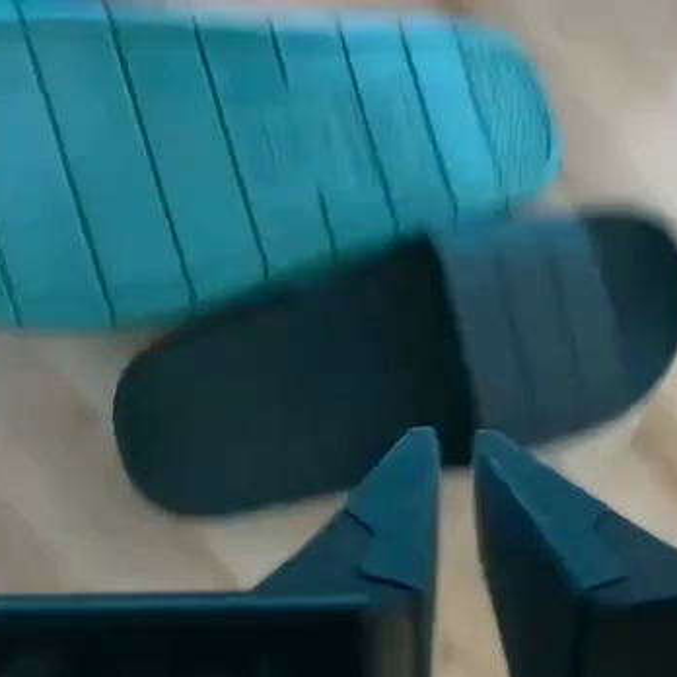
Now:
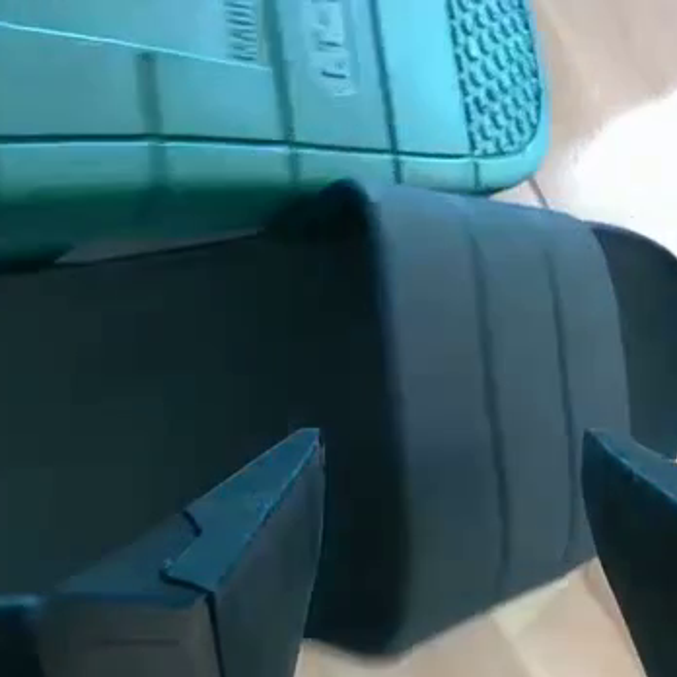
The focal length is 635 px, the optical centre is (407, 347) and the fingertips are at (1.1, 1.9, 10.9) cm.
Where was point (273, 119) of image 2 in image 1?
[380, 194]
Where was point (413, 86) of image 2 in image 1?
[454, 149]
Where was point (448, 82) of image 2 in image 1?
[478, 142]
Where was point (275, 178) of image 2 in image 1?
[386, 227]
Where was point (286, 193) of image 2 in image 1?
[398, 234]
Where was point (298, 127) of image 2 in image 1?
[393, 194]
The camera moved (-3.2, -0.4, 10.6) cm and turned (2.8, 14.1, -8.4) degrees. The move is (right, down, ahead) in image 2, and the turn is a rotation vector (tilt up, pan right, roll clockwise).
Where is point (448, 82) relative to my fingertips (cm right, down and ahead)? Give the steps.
Match in image 1: (478, 142)
Lens distortion: small
With the camera's turn undone = (478, 142) rotated by (-2.8, -14.1, 8.4) degrees = (348, 177)
Disparity in x = 348 - 448 = -100 px
Pixels from centre = 348 - 407 = -59 px
Depth = (focal length * move right - pixels from centre * move ahead) / disparity = (635 * (-3.2) - (-59) * 10.6) / (-100) = (-2032 - (-625.4)) / (-100) = -1406.6 / (-100) = 14.1 cm
Right of the camera = (x - centre x) * depth / focal length = (448 - 407) * 14.1 / 635 = 0.9 cm
Down from the camera = (y - centre y) * depth / focal length = (82 - 347) * 14.1 / 635 = -5.9 cm
Offset = (right, down, depth) - fingertips = (0.9, -5.9, 14.1) - (1.1, 1.9, 10.9) = (-0.2, -7.8, 3.2) cm
Would the fingertips close on that exact spot? no
